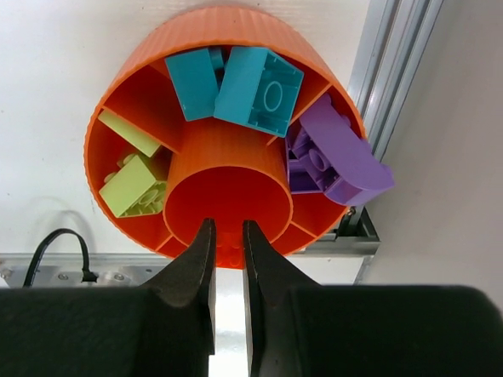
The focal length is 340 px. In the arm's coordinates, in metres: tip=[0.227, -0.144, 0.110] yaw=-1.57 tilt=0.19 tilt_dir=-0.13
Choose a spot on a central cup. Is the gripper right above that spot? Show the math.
Central cup: at (226, 185)
Going straight down, the gripper lands at: (227, 99)
Gap right in the picture ~ -0.001 m
Gap up in the picture ~ -0.024 m
Picture right, in the arm's axes = (cos(yaw), sin(yaw)) = (cos(-1.57), sin(-1.57)) = (0.001, -1.000)
Picture up, in the arm's axes = (-sin(yaw), cos(yaw)) = (1.000, 0.001)
Move = gap right * picture right + gap up * picture up = -0.001 * (0.001, -1.000) + (-0.024) * (1.000, 0.001) = (-0.024, 0.001) m
New position = tip + move = (0.227, -0.144) + (-0.024, 0.001) = (0.203, -0.143) m
Distance to move = sqrt((-0.024)**2 + 0.001**2) = 0.024 m
Lined up (within 0.02 m)? 0.024 >= 0.02, so no
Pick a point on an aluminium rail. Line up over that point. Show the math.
Aluminium rail: at (401, 45)
Going straight down, the gripper lands at: (227, 99)
Gap right in the picture ~ 0.133 m
Gap up in the picture ~ 0.032 m
Picture right, in the arm's axes = (cos(yaw), sin(yaw)) = (cos(-1.57), sin(-1.57)) = (0.001, -1.000)
Picture up, in the arm's axes = (-sin(yaw), cos(yaw)) = (1.000, 0.001)
Move = gap right * picture right + gap up * picture up = 0.133 * (0.001, -1.000) + 0.032 * (1.000, 0.001) = (0.032, -0.133) m
New position = tip + move = (0.227, -0.144) + (0.032, -0.133) = (0.259, -0.277) m
Distance to move = sqrt(0.032**2 + (-0.133)**2) = 0.137 m
Lined up before moving (within 0.02 m)? 0.137 >= 0.02, so no
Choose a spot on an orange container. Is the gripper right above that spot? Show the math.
Orange container: at (214, 19)
Going straight down, the gripper lands at: (227, 99)
Gap right in the picture ~ -0.006 m
Gap up in the picture ~ 0.068 m
Picture right, in the arm's axes = (cos(yaw), sin(yaw)) = (cos(-1.57), sin(-1.57)) = (0.001, -1.000)
Picture up, in the arm's axes = (-sin(yaw), cos(yaw)) = (1.000, 0.001)
Move = gap right * picture right + gap up * picture up = -0.006 * (0.001, -1.000) + 0.068 * (1.000, 0.001) = (0.068, 0.006) m
New position = tip + move = (0.227, -0.144) + (0.068, 0.006) = (0.295, -0.138) m
Distance to move = sqrt(0.068**2 + 0.006**2) = 0.068 m
Lined up (within 0.02 m)? 0.068 >= 0.02, so no
